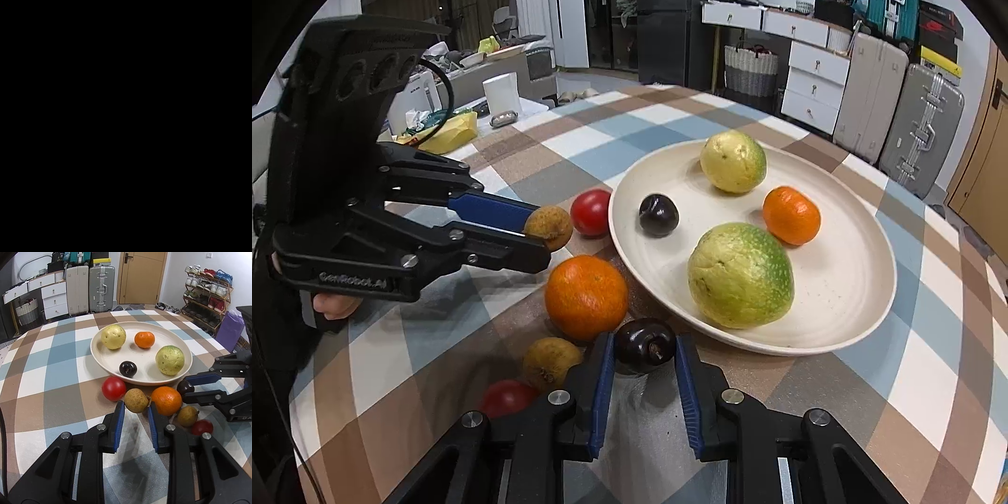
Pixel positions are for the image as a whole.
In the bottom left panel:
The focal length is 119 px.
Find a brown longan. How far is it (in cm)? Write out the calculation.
Position in the image: (136, 400)
Edge pixels: (129, 410), (143, 391)
Size in pixels = √((143 − 129)² + (410 − 391)²) = 24 px
Physical size ≈ 2.5 cm
Distance from the camera = focal length × physical size / size in pixels = 119 × 2.5 / 24 = 12.4 cm
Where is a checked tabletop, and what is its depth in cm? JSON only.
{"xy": [42, 376], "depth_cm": 19.7}
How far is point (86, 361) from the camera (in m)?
0.241
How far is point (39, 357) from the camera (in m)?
0.233
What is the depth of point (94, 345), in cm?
24.3
